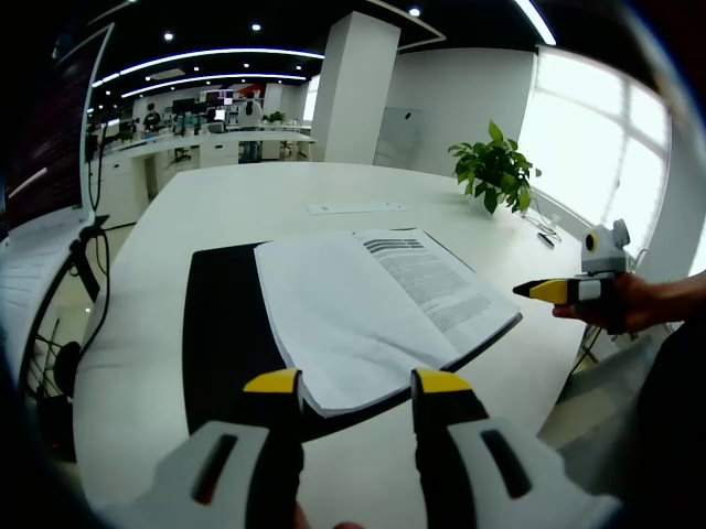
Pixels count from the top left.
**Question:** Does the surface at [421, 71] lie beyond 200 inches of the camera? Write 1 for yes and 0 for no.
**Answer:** 0

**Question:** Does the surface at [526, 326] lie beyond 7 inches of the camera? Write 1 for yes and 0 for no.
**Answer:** 1

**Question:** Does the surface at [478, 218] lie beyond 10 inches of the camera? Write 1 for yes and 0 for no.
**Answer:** 1

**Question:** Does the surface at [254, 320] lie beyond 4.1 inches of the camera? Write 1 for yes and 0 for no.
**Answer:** 1

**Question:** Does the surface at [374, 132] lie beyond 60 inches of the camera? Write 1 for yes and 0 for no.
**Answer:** 1

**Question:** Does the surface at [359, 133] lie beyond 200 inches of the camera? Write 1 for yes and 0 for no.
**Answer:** 0

